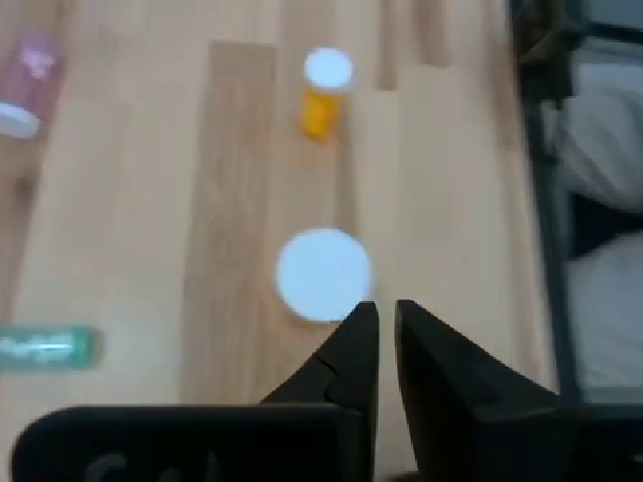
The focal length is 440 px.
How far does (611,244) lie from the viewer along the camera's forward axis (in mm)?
603

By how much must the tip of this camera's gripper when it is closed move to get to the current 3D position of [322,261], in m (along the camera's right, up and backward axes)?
(-0.015, 0.010, -0.099)

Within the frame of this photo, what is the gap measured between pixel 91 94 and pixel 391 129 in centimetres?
19.8

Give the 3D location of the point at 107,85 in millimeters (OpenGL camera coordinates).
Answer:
(-137, 100, -286)

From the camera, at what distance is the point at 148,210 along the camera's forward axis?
0.268m

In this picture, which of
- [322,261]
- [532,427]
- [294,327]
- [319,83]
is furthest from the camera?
[294,327]

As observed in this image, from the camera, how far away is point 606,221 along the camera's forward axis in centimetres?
63.8

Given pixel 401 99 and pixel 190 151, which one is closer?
pixel 190 151

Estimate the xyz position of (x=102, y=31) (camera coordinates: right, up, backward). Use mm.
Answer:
(-145, 140, -296)

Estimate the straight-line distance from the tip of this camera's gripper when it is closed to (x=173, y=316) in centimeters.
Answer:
17.8

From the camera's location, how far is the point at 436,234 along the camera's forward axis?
292 mm

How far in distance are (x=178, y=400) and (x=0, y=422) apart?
0.086m

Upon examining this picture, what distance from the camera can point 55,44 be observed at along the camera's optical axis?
288mm

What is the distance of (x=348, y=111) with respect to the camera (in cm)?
30.7

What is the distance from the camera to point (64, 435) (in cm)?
3.7

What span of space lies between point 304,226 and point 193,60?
13.8 cm

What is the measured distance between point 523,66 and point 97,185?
318 millimetres

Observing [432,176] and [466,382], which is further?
[432,176]

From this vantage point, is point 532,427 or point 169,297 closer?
point 532,427

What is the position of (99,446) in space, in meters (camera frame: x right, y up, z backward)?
(-0.019, -0.017, -0.037)

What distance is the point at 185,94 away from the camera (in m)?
0.292

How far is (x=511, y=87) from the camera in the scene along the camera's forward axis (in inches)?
13.19

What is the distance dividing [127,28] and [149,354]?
21.6 cm

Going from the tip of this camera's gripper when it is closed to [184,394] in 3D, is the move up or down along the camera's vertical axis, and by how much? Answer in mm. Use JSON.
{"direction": "down", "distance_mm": 65}

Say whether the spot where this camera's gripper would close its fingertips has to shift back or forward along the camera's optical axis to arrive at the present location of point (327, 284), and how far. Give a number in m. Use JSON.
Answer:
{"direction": "forward", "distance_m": 0.095}

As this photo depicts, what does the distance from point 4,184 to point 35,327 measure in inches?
3.42

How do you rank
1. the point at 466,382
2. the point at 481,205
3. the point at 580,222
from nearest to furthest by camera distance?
the point at 466,382 → the point at 481,205 → the point at 580,222
